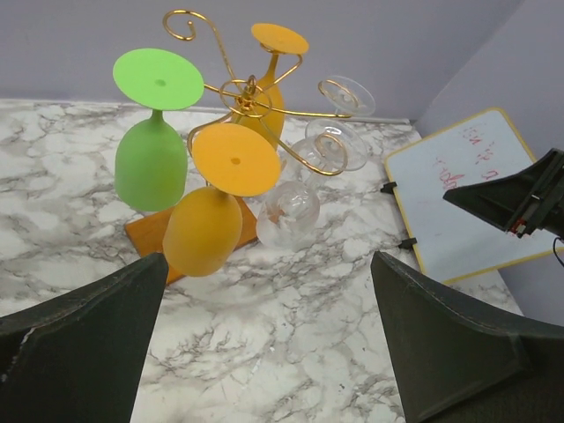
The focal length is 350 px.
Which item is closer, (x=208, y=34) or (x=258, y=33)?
(x=258, y=33)

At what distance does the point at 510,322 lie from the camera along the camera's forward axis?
73mm

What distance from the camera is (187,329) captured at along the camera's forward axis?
0.530 m

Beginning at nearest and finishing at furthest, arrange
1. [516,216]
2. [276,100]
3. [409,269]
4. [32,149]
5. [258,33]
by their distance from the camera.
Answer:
[409,269], [516,216], [258,33], [276,100], [32,149]

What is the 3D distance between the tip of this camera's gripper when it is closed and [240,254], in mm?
486

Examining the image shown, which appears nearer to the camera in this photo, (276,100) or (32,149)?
(276,100)

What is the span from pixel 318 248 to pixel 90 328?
2.018ft

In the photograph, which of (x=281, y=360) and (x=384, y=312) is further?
(x=281, y=360)

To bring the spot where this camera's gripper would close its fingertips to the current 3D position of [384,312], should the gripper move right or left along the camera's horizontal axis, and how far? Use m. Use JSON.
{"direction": "right", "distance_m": 0.045}

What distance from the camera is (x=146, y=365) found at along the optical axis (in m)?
0.487

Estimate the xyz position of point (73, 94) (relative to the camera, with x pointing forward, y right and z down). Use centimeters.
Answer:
(67.7, -41.9, -24.0)

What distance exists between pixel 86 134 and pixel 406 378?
70.8cm

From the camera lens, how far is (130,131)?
35.2 cm

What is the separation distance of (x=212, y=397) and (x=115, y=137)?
0.499 metres

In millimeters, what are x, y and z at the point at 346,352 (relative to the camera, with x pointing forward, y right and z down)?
(600, 108, 239)

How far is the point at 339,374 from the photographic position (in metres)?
0.576

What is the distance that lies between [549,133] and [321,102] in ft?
1.727

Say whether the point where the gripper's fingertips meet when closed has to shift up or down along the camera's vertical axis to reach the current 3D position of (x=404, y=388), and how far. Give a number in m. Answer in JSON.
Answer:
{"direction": "down", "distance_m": 0.037}

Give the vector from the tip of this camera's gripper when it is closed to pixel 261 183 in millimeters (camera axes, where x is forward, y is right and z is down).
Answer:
(131, -12, -45)

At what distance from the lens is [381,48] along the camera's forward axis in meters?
0.795

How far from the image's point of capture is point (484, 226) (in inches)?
27.16

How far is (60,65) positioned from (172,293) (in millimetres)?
463

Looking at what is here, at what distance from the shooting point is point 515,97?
82.3cm

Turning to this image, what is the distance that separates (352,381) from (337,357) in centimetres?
4.5

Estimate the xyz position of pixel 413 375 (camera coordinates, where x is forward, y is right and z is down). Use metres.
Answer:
(0.102, 0.038, 0.048)

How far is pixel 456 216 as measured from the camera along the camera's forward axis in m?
0.728

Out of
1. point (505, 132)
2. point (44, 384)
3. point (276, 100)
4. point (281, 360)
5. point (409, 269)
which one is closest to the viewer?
point (44, 384)
